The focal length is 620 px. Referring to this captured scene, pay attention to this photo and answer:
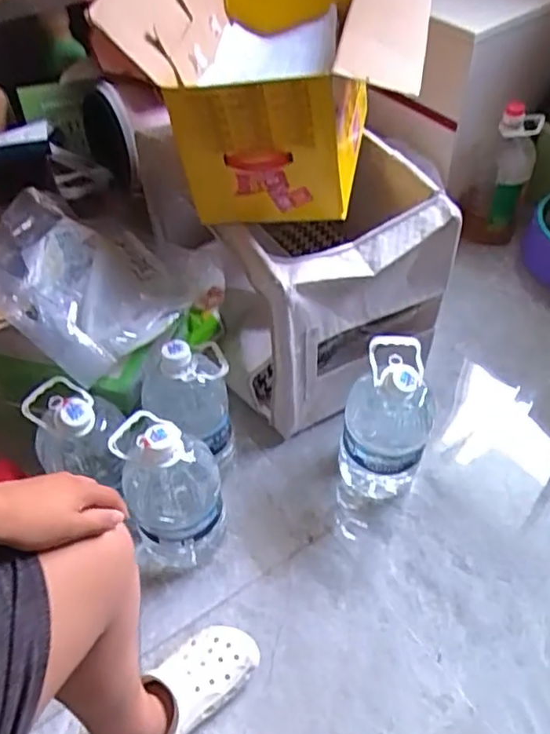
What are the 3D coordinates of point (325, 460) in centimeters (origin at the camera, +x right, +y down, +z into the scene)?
(10.8, 19.9, 130.1)

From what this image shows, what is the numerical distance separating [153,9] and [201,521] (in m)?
0.84

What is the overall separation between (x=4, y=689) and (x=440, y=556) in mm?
824

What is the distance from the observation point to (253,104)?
3.031 ft

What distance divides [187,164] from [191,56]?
161 millimetres

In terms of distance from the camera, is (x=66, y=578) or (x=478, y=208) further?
(x=478, y=208)

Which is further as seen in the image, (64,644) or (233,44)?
(233,44)

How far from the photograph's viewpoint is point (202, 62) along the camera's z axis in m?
1.05

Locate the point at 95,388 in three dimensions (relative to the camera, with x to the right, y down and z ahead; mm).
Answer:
(-315, 40, 1102)

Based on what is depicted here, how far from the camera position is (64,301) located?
98.7 cm

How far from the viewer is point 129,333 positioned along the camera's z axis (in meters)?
1.00

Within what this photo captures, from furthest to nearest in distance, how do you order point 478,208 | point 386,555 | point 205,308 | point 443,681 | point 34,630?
point 478,208
point 205,308
point 386,555
point 443,681
point 34,630

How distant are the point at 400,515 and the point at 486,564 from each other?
17.8cm

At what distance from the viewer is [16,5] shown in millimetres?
1300

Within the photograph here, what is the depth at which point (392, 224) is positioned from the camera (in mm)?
1123

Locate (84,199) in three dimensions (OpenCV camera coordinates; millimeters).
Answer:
(-433, -379, 1462)

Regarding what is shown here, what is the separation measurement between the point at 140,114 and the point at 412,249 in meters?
0.65

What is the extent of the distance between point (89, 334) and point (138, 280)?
186 mm

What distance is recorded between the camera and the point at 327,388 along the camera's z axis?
126.6 cm

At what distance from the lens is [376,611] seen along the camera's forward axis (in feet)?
3.47

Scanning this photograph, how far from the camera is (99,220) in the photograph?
4.709 ft

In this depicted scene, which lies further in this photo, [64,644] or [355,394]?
[355,394]

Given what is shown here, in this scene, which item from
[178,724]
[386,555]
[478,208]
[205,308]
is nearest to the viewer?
[178,724]
